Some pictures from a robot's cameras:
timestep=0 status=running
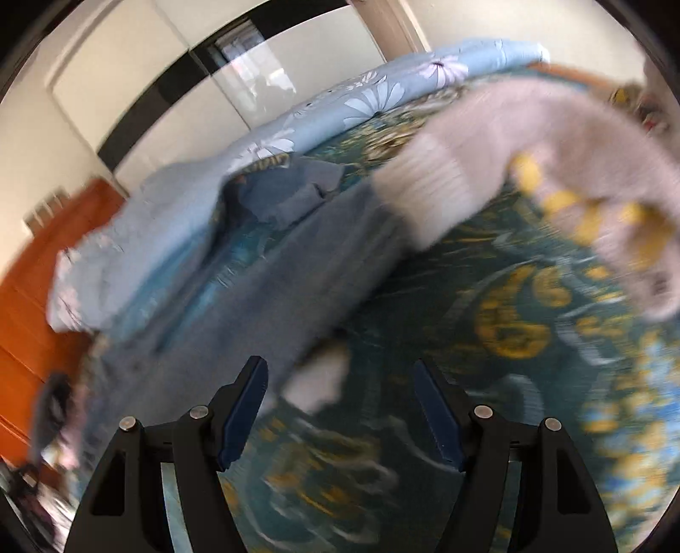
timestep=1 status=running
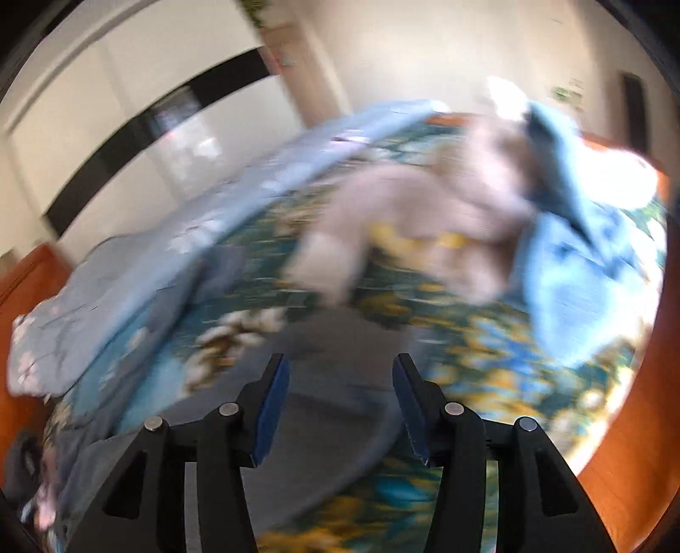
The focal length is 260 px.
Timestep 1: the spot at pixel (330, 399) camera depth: 18.8 cm
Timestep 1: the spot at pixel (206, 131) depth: 136.1 cm
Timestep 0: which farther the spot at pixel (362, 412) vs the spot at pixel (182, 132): The spot at pixel (182, 132)
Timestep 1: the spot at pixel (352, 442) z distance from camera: 16.3 cm
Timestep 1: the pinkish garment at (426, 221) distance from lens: 22.9 cm
